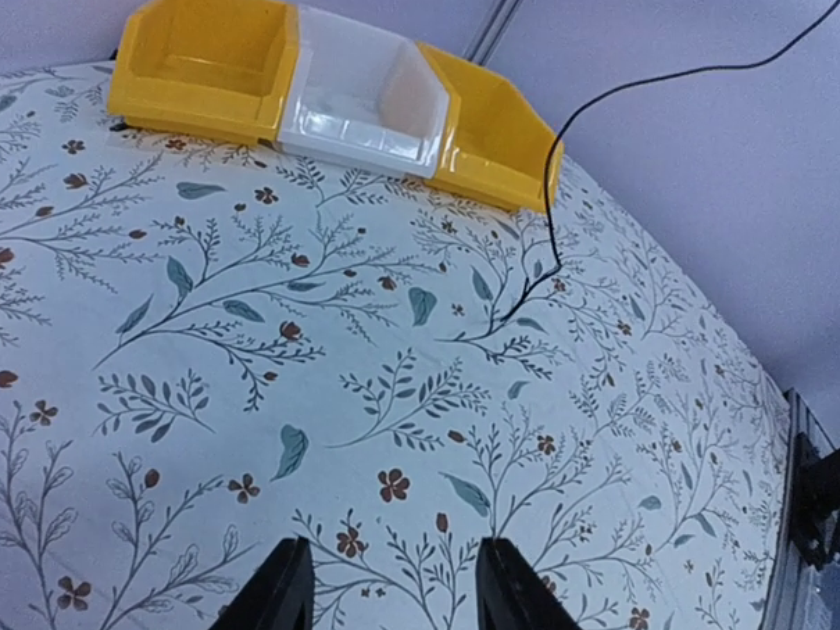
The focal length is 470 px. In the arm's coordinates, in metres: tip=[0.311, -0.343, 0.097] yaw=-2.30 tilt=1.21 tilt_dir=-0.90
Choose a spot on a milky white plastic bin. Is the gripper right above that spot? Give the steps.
Milky white plastic bin: pixel (365, 107)
Spot straight below the gripper: (294, 602)
Gap right in the image: about 0.007 m
Gap up in the image: about 0.426 m
Image right, in the arm's axes = (cos(yaw), sin(yaw)) = (cos(-2.30), sin(-2.30)) = (-0.666, -0.746)
Image up, in the arm's axes = (-sin(yaw), cos(yaw)) = (0.746, -0.666)
Move = gap right * image right + gap up * image up = 0.007 * (-0.666, -0.746) + 0.426 * (0.746, -0.666) = (0.313, -0.289) m
Goal = tip + move = (0.311, -0.343) + (0.313, -0.289) = (0.624, -0.632) m
Length of the move = sqrt(0.313^2 + (-0.289)^2) = 0.426 m
Lined up (within 0.02 m)? 0.426 >= 0.02, so no
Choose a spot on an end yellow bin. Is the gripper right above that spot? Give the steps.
End yellow bin: pixel (206, 58)
Spot straight below the gripper: (294, 602)
Gap right in the image: about -0.158 m
Gap up in the image: about 0.413 m
Image right, in the arm's axes = (cos(yaw), sin(yaw)) = (cos(-2.30), sin(-2.30)) = (-0.666, -0.746)
Image up, in the arm's axes = (-sin(yaw), cos(yaw)) = (0.746, -0.666)
Move = gap right * image right + gap up * image up = -0.158 * (-0.666, -0.746) + 0.413 * (0.746, -0.666) = (0.413, -0.157) m
Goal = tip + move = (0.311, -0.343) + (0.413, -0.157) = (0.724, -0.500) m
Length of the move = sqrt(0.413^2 + (-0.157)^2) = 0.442 m
Lined up (within 0.02 m)? 0.442 >= 0.02, so no
